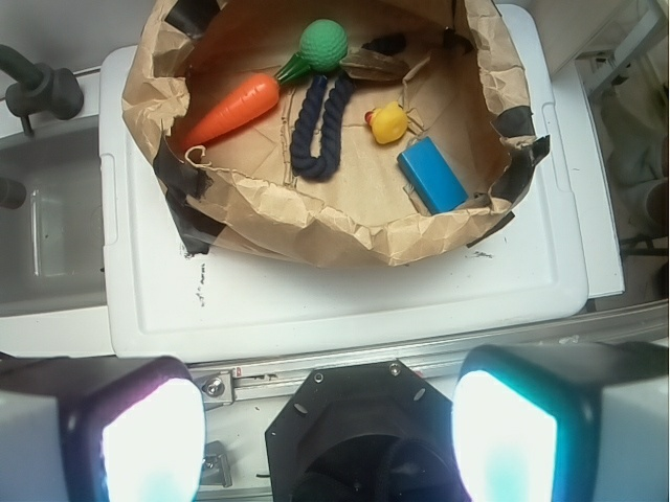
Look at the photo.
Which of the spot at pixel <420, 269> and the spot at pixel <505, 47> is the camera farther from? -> The spot at pixel <420, 269>.
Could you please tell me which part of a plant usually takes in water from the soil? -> The roots
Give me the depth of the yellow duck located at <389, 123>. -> About 11.1 inches.
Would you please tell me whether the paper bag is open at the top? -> Yes, the paper bag is open at the top.
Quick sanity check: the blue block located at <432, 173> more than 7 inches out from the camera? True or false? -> True.
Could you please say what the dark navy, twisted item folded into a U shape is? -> A piece of rope
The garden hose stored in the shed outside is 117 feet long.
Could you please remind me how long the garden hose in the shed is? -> The garden hose in the shed is 117 feet long.
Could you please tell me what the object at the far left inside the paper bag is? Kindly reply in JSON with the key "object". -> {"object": "toy carrot"}
